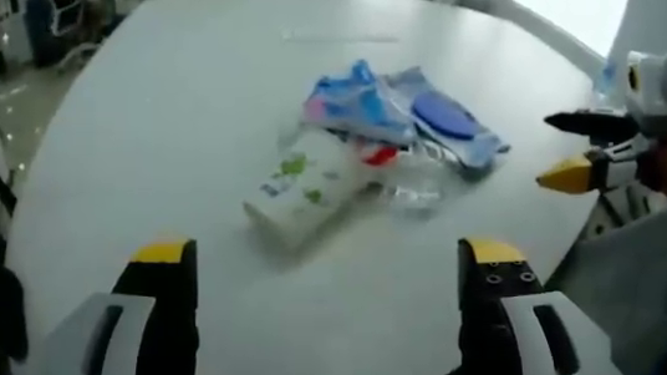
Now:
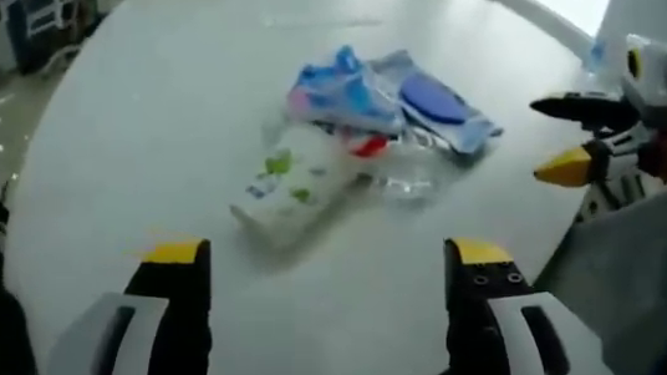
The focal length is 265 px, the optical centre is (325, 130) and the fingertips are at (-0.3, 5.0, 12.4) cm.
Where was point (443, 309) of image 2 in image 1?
[455, 309]
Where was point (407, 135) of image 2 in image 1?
[417, 146]
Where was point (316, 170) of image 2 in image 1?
[329, 174]
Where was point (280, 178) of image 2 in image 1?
[294, 179]
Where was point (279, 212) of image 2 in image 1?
[291, 211]
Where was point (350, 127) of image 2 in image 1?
[363, 137]
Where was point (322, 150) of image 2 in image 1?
[336, 155]
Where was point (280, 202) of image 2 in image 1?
[293, 201]
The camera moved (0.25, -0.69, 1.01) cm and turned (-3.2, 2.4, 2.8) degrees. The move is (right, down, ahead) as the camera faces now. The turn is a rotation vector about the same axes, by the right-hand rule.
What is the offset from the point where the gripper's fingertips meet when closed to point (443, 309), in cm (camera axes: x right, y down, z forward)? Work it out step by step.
Same point in image 1: (455, 309)
Lens distortion: too large to triangulate
Depth ~ 16.3 cm
Right of the camera ~ 9.6 cm
Down from the camera ~ 14.6 cm
From the fingertips = (right, down, depth) - fingertips = (9.6, 14.6, 16.3) - (-0.3, 5.0, 12.4) = (9.9, 9.6, 3.9) cm
If I closed now, would that point be between the fingertips? no
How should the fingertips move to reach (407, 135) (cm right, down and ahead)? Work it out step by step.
Same point in image 1: (417, 146)
Lens distortion: small
With the camera's turn undone = (417, 146) rotated by (3.2, -2.4, -2.8) degrees = (405, 127)
Disparity in y = 127 - 135 = -8 px, too small to triangulate
Depth ~ 23.1 cm
Right of the camera ~ 7.4 cm
Down from the camera ~ 0.5 cm
From the fingertips = (right, down, depth) - fingertips = (7.4, 0.5, 23.1) - (-0.3, 5.0, 12.4) = (7.7, -4.5, 10.7) cm
If I closed now, would that point be between the fingertips? no
